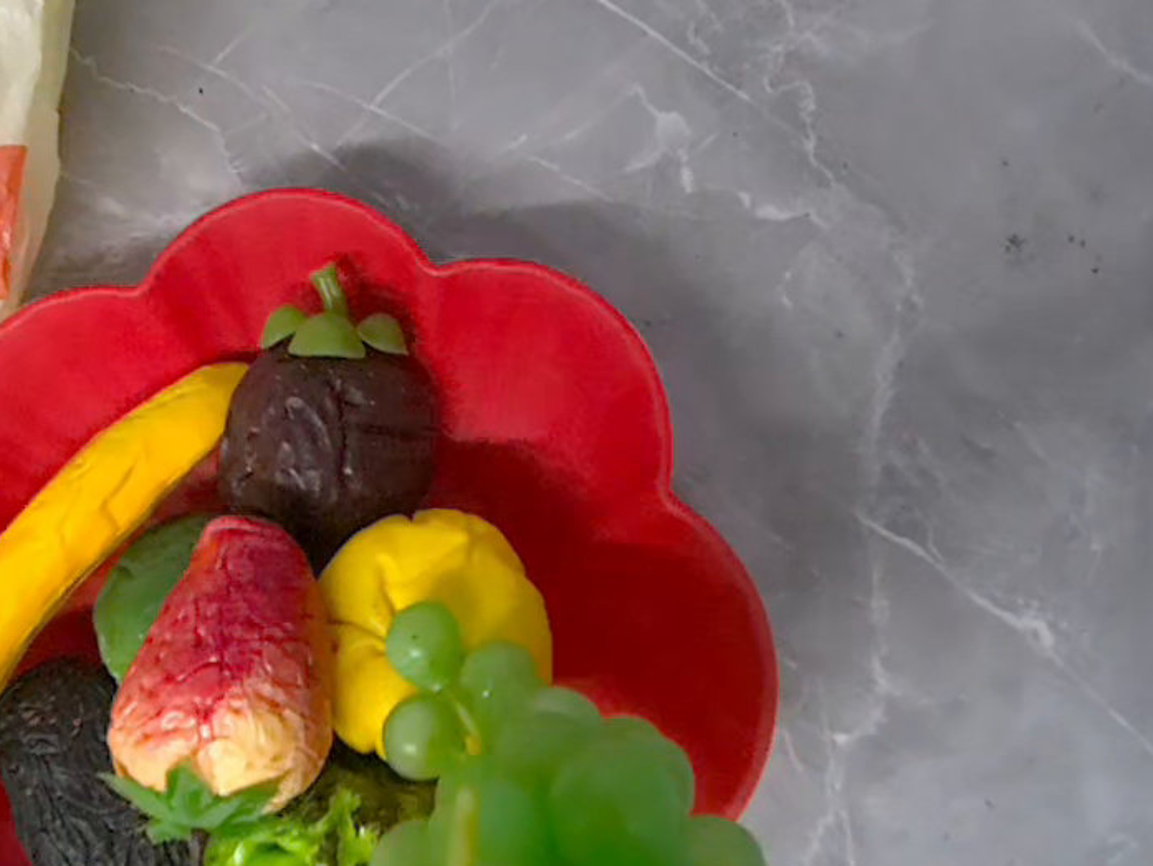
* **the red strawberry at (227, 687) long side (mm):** 63
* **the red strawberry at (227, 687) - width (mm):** 42
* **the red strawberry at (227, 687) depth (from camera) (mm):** 242
